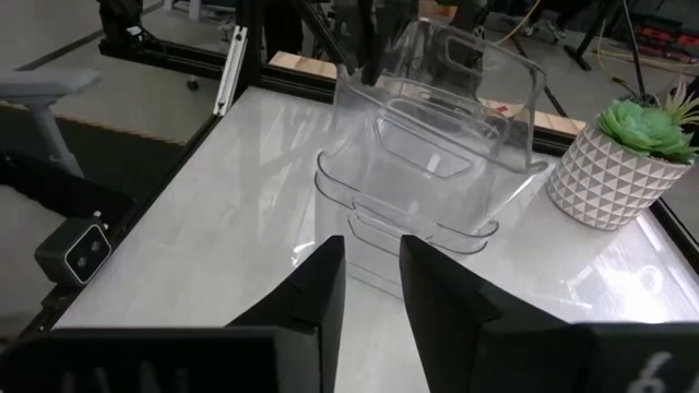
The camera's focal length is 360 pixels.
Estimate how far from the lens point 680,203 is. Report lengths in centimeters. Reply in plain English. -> 59.6 cm from the camera.
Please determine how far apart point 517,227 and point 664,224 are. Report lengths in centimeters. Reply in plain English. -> Best guess: 27.3 cm.
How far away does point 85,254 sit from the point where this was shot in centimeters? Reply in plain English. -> Close to 31.8 cm.
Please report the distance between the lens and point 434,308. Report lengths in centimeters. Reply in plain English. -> 7.8 cm.
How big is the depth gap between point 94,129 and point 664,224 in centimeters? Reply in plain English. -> 129.0 cm behind.
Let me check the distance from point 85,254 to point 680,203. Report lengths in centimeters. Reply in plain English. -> Close to 84.6 cm.
